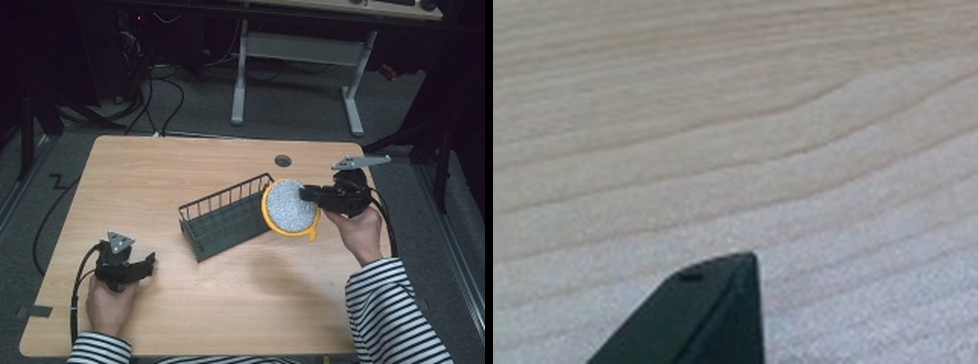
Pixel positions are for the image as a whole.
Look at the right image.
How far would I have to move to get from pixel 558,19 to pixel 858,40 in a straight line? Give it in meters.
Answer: It comes to 0.057 m.
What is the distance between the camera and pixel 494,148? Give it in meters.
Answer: It's about 0.146 m away.
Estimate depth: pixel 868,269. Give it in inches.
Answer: Pixel 868,269 sits about 4.7 in away.
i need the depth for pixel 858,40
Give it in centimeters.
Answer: Estimated at 14.6 cm.
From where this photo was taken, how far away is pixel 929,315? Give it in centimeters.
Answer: 11.2 cm.
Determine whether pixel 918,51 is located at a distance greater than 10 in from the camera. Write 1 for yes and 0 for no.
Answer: 0
